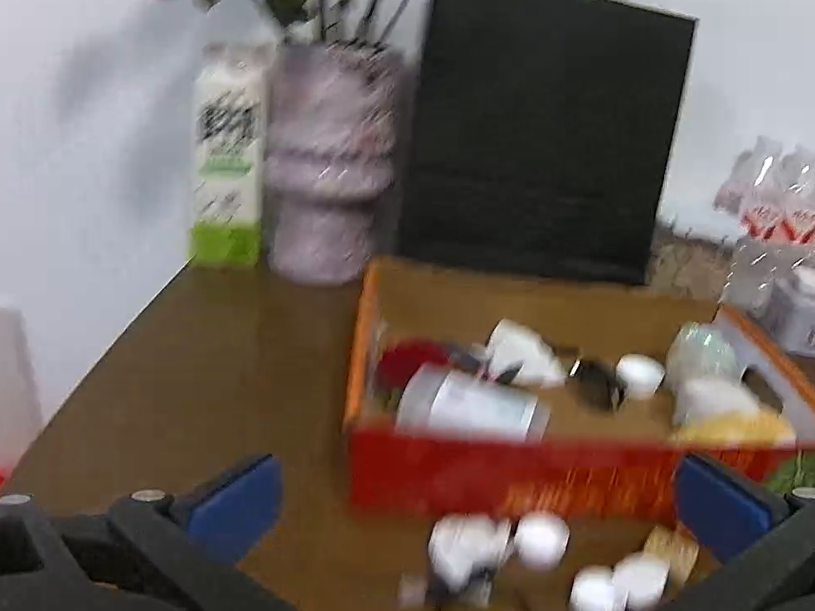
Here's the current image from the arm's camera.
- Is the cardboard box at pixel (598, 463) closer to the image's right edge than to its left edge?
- yes
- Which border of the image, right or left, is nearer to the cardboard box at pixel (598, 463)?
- right
